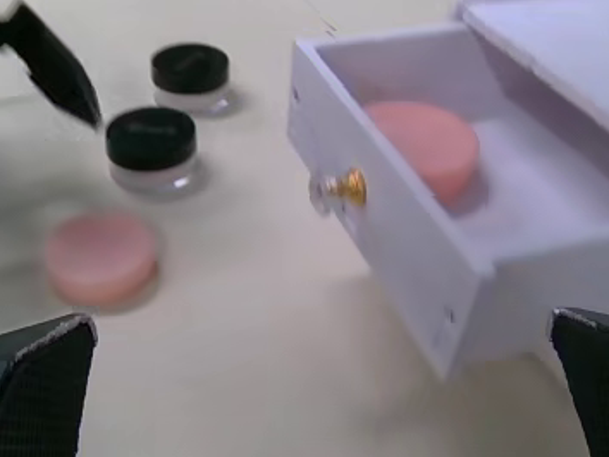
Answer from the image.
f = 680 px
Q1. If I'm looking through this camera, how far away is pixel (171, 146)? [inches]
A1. Around 15.4 in.

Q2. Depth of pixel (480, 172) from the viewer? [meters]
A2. I'd estimate 0.296 m.

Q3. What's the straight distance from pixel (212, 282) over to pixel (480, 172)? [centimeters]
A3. Around 13.9 cm, point to point.

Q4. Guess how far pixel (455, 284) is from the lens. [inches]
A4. Looks like 7.8 in.

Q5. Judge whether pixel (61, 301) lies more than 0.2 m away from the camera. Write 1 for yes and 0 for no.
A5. 1

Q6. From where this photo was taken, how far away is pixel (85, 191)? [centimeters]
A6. 38.7 cm.

